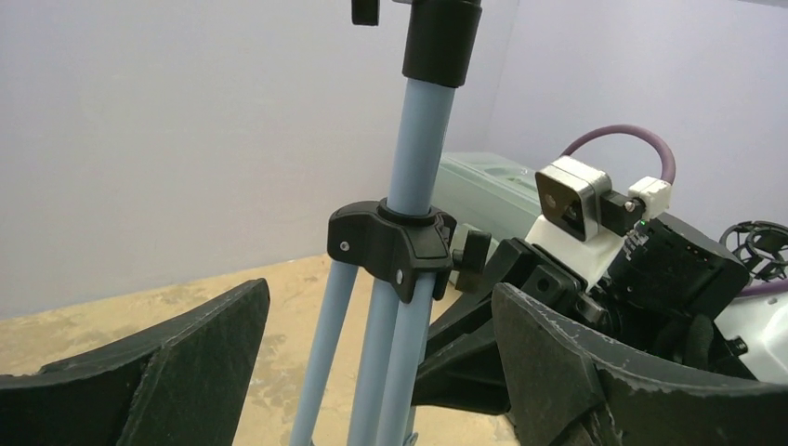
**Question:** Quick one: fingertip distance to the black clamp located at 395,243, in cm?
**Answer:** The gap is 2.7 centimetres.

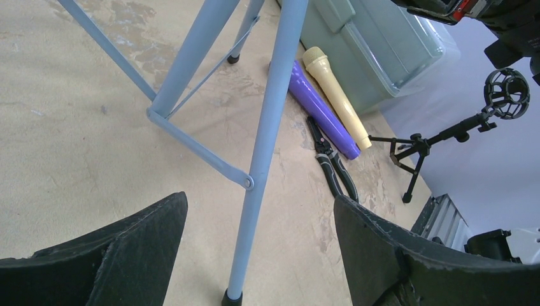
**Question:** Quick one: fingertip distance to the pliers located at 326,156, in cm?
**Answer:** The gap is 34.1 centimetres.

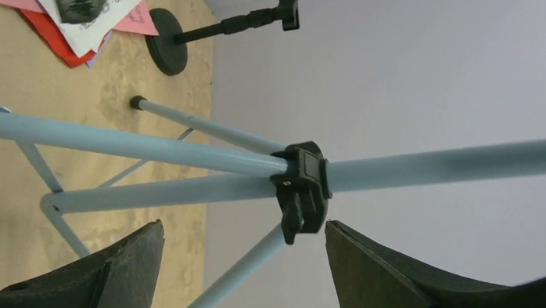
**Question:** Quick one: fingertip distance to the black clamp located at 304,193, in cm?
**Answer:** The gap is 6.7 centimetres.

